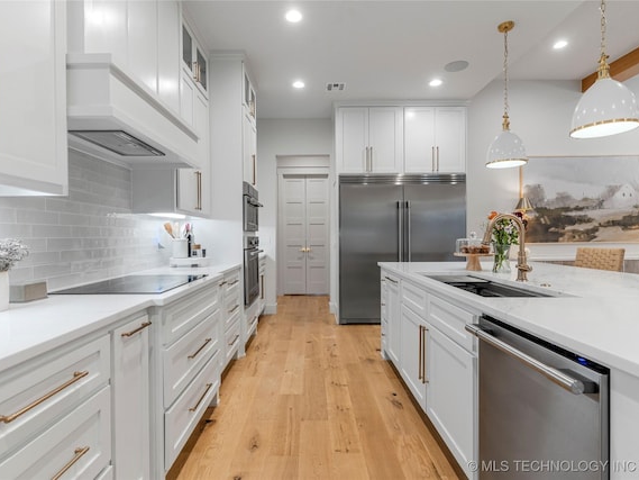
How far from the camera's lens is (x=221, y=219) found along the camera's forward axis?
3194 millimetres

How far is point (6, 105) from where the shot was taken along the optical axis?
3.24 ft

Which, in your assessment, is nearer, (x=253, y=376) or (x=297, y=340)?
(x=253, y=376)

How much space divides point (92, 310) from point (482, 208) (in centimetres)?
485

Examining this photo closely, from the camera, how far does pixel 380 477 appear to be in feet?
5.30

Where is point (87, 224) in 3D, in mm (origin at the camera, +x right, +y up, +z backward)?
(-1310, 89, -1881)

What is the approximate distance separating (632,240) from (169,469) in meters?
6.01

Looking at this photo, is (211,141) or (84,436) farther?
(211,141)

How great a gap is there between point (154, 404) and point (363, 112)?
4072 mm

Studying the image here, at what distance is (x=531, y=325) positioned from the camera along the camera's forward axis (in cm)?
95

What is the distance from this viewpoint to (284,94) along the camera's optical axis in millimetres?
4320

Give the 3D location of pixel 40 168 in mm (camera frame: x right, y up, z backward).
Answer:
(-939, 243, -1123)

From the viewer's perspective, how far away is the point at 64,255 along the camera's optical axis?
1.70 m

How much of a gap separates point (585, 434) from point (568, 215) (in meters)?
4.91

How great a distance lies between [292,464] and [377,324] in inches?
115

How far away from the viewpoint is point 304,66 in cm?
358

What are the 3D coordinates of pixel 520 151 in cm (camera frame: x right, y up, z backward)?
(159, 70, -270)

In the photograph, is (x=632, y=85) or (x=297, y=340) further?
(x=632, y=85)

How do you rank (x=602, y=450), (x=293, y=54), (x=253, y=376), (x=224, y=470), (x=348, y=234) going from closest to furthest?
(x=602, y=450), (x=224, y=470), (x=253, y=376), (x=293, y=54), (x=348, y=234)

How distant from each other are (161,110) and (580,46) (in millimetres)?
4487

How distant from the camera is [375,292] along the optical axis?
4.46m

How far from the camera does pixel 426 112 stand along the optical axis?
4.48 metres

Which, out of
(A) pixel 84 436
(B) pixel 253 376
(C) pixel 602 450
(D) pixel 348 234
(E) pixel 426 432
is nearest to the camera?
(C) pixel 602 450
